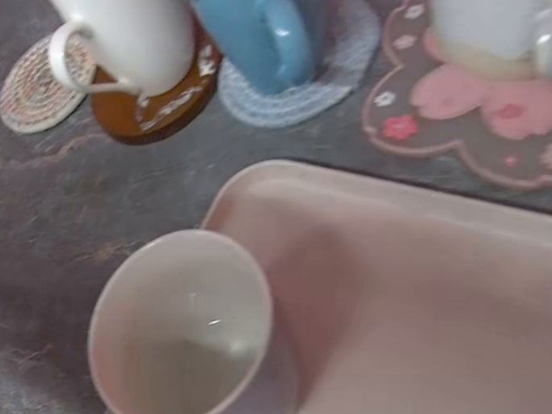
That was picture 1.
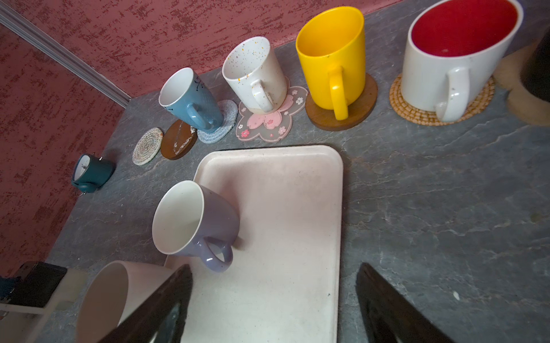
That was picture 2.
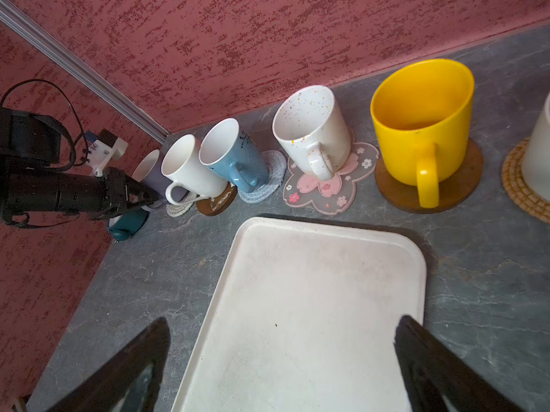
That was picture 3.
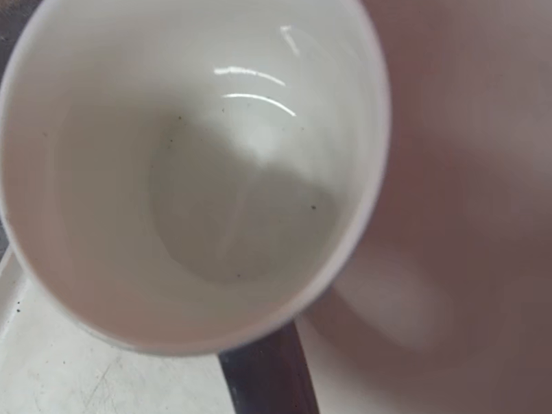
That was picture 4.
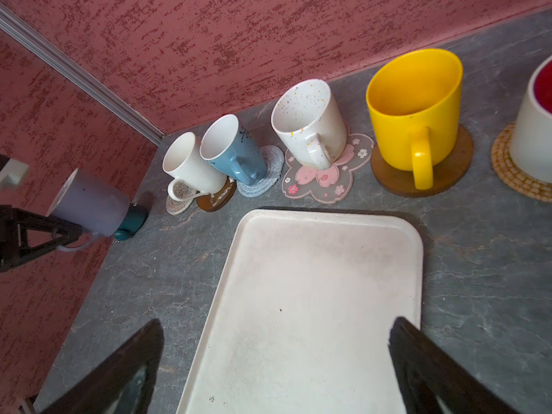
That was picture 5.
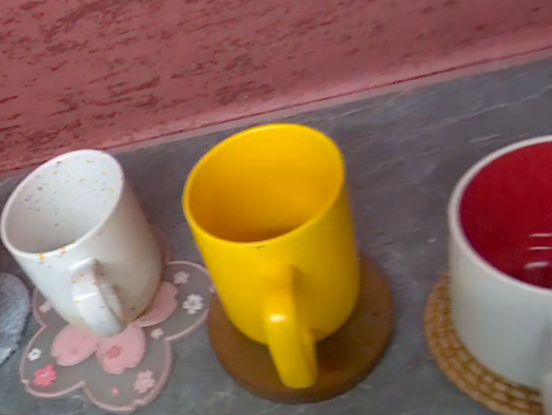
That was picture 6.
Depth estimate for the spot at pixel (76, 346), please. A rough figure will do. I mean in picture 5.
Depth: 0.52 m.
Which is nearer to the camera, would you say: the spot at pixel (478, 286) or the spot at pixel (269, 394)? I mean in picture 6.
That would be the spot at pixel (478, 286).
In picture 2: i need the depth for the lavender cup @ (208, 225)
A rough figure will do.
0.23 m from the camera.
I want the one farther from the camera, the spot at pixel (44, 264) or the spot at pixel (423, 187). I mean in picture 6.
The spot at pixel (423, 187) is the farther one.
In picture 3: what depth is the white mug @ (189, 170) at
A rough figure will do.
About 0.39 m.
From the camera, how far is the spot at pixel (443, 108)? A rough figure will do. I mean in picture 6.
Close to 0.48 m.
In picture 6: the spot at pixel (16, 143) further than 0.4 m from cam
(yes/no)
yes
